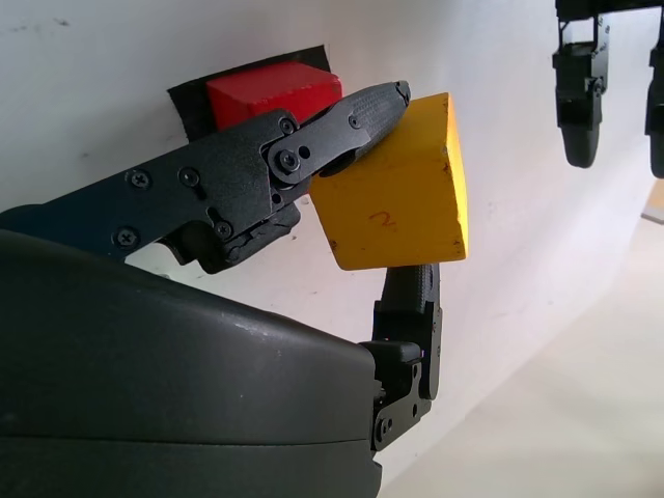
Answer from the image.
- nearest to cam (the point at (195, 264)|the point at (95, 176)): the point at (95, 176)
- range the point at (464, 25) to the point at (6, 202): 27 cm
- dist the point at (540, 130) to the point at (547, 349): 47 cm
- the point at (547, 349) distance to camera: 71 cm
- sensor-to-point at (540, 130) distance: 38 cm
- camera depth of the point at (138, 109): 18 cm
- depth diff the point at (464, 25) - the point at (6, 202): 10 cm
